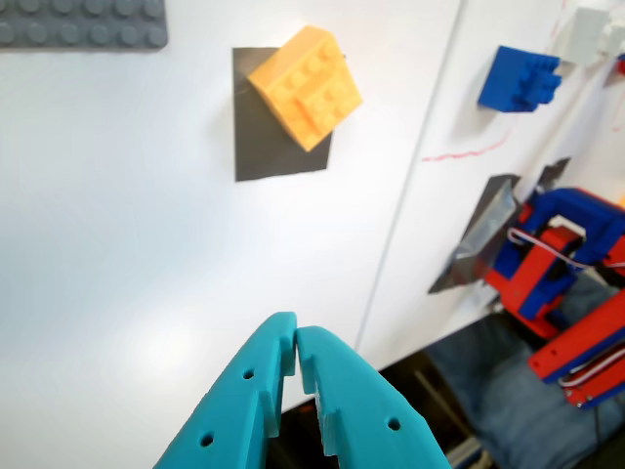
| d(the spot at pixel x=598, y=223, the spot at pixel x=577, y=366) (inches) | 4.2 |
| the spot at pixel x=592, y=211 → the spot at pixel x=598, y=252 length (inches) | 1.1 |
| the spot at pixel x=598, y=252 camera distance (inches) | 9.2 |
| the spot at pixel x=596, y=218 distance to camera (inches) | 9.2 |
| camera depth of the spot at pixel x=577, y=366 (inches) | 10.0 |
| depth to the spot at pixel x=566, y=203 (inches) | 10.0 |
